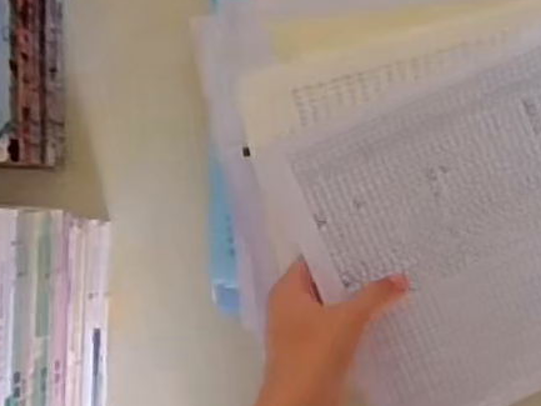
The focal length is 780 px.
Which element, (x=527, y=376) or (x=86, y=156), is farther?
(x=86, y=156)

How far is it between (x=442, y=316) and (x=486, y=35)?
0.177 m

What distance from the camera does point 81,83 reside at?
22.43 inches

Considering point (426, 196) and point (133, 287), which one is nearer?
point (426, 196)

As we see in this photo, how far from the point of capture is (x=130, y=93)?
23.00 inches

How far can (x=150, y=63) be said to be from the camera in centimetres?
58.7

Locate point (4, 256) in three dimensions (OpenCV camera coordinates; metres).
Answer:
(-0.135, 0.029, 0.431)

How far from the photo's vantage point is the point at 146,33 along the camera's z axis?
0.581 metres

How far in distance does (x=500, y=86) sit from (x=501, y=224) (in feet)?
0.279

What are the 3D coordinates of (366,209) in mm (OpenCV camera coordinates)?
(59, 4, 476)

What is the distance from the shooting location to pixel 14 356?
441mm

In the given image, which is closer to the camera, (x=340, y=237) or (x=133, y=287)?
(x=340, y=237)

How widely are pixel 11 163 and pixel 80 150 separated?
0.062 m

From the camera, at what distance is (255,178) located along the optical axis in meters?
0.506

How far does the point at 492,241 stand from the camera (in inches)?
18.52

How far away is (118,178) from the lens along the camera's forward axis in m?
0.588

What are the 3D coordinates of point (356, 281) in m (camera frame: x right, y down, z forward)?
(0.052, 0.048, 0.471)

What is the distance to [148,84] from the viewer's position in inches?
23.23

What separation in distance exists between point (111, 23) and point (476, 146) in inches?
10.40

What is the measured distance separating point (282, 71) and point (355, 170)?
3.17 inches

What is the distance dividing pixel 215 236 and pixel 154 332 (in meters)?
0.139
